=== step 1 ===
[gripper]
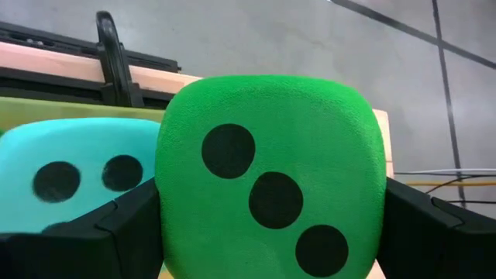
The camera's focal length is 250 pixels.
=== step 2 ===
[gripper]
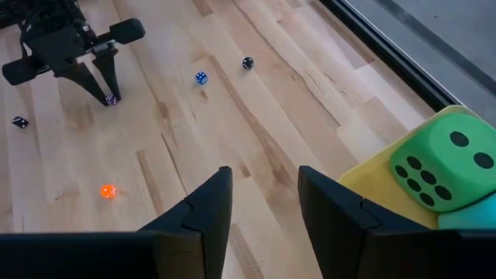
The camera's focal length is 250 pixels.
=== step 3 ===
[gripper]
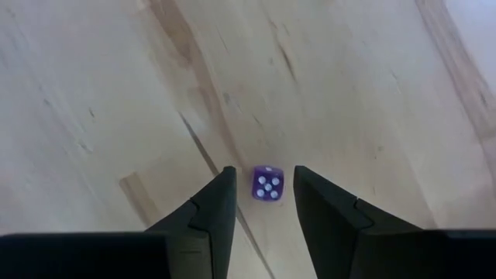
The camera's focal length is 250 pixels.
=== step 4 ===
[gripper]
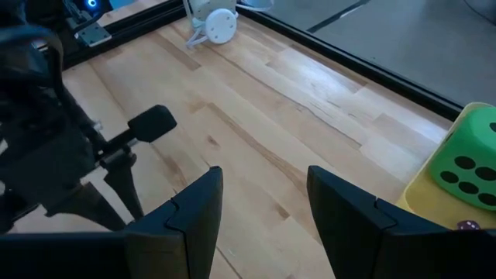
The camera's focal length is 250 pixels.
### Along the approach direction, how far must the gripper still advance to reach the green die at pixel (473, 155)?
To be level with the green die at pixel (473, 155), the gripper must still advance 131 millimeters.

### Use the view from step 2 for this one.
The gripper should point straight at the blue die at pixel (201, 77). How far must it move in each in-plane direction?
The planar move that aligns the end effector with the blue die at pixel (201, 77) is 83 millimeters to the left and 5 millimeters up.

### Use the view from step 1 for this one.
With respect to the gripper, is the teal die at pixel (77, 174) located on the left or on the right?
The teal die at pixel (77, 174) is positioned to the gripper's left.

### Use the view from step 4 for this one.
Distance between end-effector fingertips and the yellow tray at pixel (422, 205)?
The straight-line distance between the gripper tips and the yellow tray at pixel (422, 205) is 269 millimeters.

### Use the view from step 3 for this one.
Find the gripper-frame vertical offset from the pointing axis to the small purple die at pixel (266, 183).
The TCP, moving up or down in the tool frame to center on the small purple die at pixel (266, 183), needs to go 6 millimeters down.

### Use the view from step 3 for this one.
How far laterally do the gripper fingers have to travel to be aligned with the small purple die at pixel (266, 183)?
Compared with the fingertips, the small purple die at pixel (266, 183) sits off to the side by 1 millimeter to the left.

